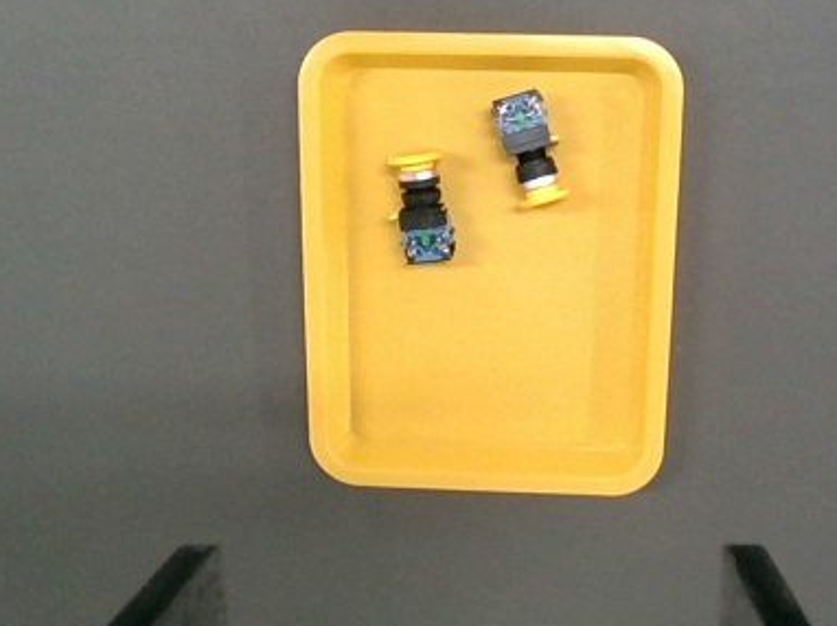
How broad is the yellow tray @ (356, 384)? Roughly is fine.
27 centimetres.

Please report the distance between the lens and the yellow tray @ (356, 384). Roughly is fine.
66 centimetres.

